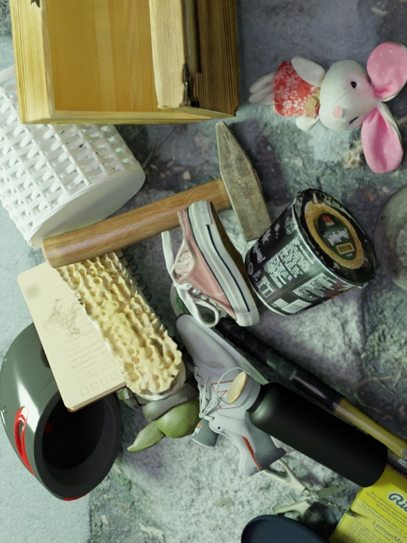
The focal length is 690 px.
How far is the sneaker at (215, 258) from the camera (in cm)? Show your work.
Opposite edges: (190, 204), (245, 327)
Physical size parallel to the image plane ≈ 16.5 cm
Size in pixels = sqrt((245 - 190)^2 + (327 - 204)^2) = 135 px
Distance from the camera = focal length * physical size / size in pixels = 690 * 16.5 / 135 = 84.3 cm
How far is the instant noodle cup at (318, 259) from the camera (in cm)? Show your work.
Opposite edges: (248, 278), (365, 231)
Physical size parallel to the image plane ≈ 15.4 cm
Size in pixels = sqrt((365 - 248)^2 + (278 - 231)^2) = 126 px
Distance from the camera = focal length * physical size / size in pixels = 690 * 15.4 / 126 = 84.3 cm
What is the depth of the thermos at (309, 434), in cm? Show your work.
Opposite edges: (255, 398), (384, 471)
Physical size parallel to the image plane ≈ 18.5 cm
Size in pixels = sqrt((384 - 255)^2 + (471 - 398)^2) = 148 px
Distance from the camera = focal length * physical size / size in pixels = 690 * 18.5 / 148 = 86.2 cm
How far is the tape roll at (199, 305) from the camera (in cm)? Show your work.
Opposite edges: (172, 283), (229, 317)
Physical size parallel to the image plane ≈ 9.3 cm
Size in pixels = sqrt((229 - 172)^2 + (317 - 283)^2) = 66 px
Distance from the camera = focal length * physical size / size in pixels = 690 * 9.3 / 66 = 97.2 cm
